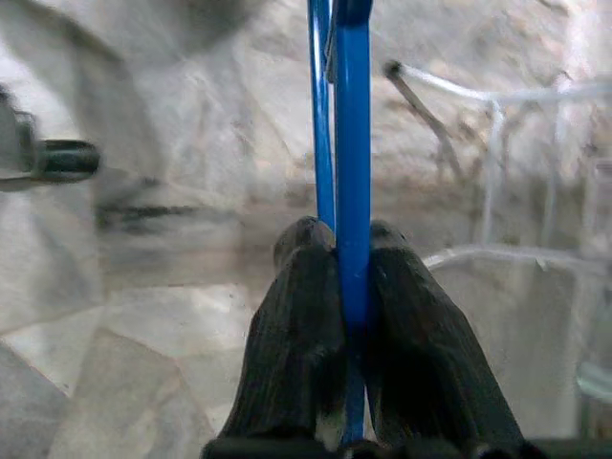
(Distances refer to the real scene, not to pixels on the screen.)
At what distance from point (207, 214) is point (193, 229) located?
4.0 cm

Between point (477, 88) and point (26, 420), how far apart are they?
1.178 meters

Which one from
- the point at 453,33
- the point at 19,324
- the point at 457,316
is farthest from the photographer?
the point at 453,33

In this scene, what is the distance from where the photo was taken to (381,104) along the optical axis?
868mm

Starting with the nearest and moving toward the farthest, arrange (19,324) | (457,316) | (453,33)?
1. (457,316)
2. (19,324)
3. (453,33)

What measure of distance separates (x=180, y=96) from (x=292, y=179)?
0.265m

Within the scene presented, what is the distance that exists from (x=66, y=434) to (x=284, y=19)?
0.887m

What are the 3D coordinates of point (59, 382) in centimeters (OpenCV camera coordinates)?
(-44.5, 28.5, 71.1)

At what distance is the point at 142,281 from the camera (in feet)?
2.407

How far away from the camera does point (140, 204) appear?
0.707m

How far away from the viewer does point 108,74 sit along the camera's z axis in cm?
65.5

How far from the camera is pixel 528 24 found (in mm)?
993

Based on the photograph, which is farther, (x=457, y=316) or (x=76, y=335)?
(x=76, y=335)

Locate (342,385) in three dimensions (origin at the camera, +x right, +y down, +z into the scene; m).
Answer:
(0.006, 0.025, 0.062)

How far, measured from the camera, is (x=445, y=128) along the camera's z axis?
0.942 m

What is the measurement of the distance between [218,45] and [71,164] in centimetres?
33.2

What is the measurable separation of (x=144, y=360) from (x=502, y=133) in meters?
1.000

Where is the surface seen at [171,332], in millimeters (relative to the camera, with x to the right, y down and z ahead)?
(-263, 210, 773)

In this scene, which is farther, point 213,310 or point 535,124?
point 535,124

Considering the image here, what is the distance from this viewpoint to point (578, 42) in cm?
107.0

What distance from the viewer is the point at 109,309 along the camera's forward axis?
2.365 ft

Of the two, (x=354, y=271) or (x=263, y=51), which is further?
(x=263, y=51)

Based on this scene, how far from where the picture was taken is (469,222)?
3.336 ft
